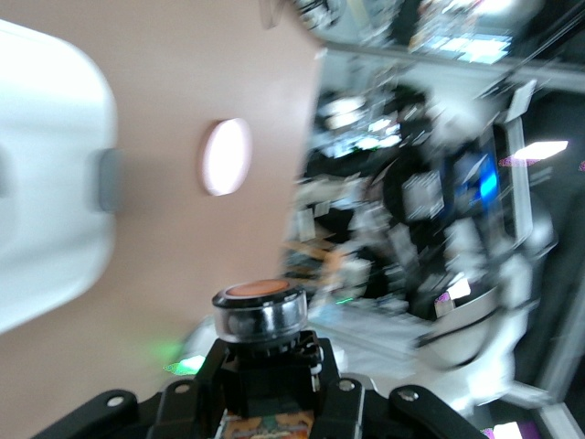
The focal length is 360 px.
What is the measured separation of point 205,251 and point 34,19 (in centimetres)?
59.2

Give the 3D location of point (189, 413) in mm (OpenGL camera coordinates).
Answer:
(-30, -54, -100)

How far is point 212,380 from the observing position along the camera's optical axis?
0.13m

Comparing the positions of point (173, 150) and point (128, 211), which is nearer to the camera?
point (128, 211)

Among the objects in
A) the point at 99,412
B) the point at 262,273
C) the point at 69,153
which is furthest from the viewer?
the point at 262,273

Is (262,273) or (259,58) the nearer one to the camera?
(259,58)

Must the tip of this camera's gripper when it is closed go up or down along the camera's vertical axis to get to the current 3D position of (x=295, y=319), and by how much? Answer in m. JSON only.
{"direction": "up", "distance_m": 0.024}

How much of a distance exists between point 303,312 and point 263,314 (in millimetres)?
21

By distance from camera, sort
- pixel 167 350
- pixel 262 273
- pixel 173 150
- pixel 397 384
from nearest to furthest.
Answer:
pixel 397 384 → pixel 173 150 → pixel 167 350 → pixel 262 273

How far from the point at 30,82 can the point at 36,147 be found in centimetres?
4.9

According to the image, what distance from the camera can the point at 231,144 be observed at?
2.908 ft

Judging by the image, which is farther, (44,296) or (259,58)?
(259,58)

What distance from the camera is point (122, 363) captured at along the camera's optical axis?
27.31 inches

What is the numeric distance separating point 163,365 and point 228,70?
70.4cm

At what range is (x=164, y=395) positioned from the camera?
0.374ft

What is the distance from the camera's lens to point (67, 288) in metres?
0.35

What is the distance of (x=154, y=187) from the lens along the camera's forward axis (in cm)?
66.1

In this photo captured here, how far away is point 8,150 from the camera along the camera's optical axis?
0.26 m

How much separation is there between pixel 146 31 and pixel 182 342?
2.302ft

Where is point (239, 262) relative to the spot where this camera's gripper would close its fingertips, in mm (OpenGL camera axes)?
(-166, -60, -965)

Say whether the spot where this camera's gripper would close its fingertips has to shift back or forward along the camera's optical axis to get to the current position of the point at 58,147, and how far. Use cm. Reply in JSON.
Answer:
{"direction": "forward", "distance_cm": 13.8}

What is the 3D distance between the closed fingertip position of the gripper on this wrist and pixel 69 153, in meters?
0.27

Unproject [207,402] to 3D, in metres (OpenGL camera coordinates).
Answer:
(-0.031, -0.063, -0.123)

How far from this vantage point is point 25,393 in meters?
0.52

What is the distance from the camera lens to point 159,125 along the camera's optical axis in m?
0.63

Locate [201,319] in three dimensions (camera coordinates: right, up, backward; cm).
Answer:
(-25.8, -26.4, -97.1)

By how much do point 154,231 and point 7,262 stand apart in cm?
41.3
